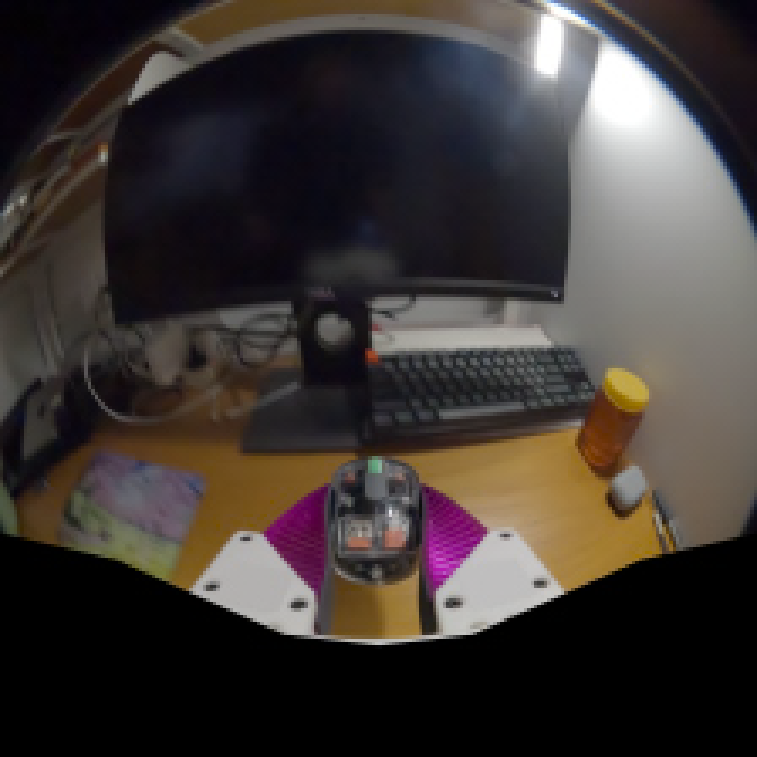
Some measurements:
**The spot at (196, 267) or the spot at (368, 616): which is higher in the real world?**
The spot at (196, 267) is higher.

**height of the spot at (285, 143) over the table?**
Its height is 13.4 inches.

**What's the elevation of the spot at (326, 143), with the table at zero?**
It's 13.2 inches up.

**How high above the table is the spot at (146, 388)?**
Its height is 0.0 inches.

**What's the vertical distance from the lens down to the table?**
It's 10.6 inches up.

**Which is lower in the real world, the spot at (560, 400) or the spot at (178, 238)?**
It's the spot at (560, 400).

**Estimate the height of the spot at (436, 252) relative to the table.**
Its height is 8.8 inches.

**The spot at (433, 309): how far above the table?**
Its height is 2.5 inches.

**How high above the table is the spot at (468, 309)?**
Its height is 2.5 inches.

